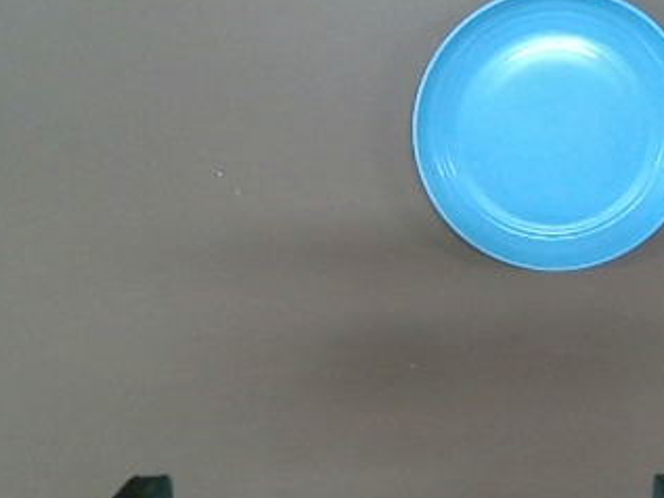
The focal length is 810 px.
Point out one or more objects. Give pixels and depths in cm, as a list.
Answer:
- blue plate (560, 130): 55.3 cm

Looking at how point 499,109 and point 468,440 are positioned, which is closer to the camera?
point 499,109

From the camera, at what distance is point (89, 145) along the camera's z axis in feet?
2.04

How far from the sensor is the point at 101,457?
68.0 cm

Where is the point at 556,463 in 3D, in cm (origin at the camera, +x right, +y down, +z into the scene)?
(17.3, 16.6, 61.9)

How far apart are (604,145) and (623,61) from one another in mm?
60

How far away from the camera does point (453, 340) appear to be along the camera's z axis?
61.0cm

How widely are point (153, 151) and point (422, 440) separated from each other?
0.29m

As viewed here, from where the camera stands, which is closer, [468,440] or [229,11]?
[229,11]

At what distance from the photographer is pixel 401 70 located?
56.9 cm

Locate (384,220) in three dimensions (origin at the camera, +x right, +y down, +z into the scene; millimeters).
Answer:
(40, -21, 597)

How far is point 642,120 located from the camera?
1.771 feet

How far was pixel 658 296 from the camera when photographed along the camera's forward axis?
0.58 m

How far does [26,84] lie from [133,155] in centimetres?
9.0

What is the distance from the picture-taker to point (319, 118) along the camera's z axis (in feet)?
1.93

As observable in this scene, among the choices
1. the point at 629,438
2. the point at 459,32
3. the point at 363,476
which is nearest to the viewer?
the point at 459,32

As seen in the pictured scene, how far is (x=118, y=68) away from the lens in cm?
60.3
